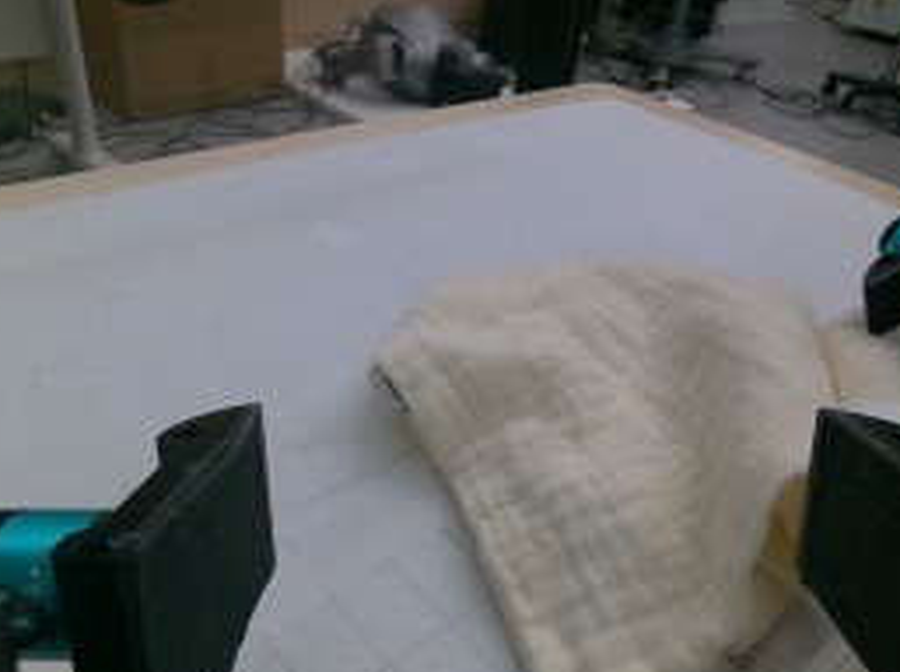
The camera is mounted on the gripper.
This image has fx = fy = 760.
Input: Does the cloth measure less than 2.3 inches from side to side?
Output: Nope.
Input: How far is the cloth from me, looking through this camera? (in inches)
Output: Its depth is about 8.5 inches.
